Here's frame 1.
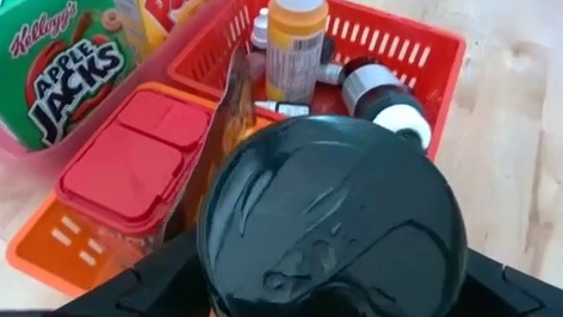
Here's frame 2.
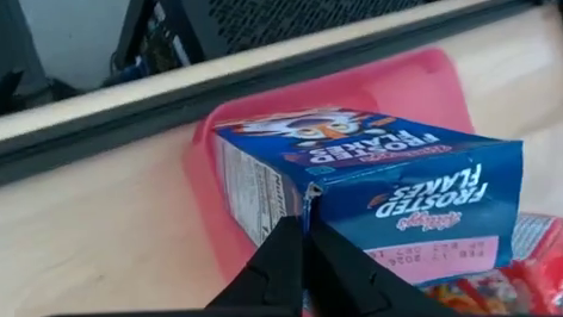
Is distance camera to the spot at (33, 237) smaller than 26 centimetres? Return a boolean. True
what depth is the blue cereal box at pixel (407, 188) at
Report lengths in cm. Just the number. 10.9
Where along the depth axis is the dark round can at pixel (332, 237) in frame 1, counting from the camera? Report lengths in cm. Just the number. 7.2
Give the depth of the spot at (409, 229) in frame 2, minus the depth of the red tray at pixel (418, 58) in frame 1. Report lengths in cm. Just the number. -15.2
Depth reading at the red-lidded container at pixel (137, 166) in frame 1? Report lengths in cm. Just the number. 14.8
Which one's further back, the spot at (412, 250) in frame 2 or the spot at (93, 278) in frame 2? spot at (93, 278) in frame 2
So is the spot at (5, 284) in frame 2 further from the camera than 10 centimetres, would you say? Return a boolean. True
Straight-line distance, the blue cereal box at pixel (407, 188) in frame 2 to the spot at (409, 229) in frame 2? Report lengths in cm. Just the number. 1.2
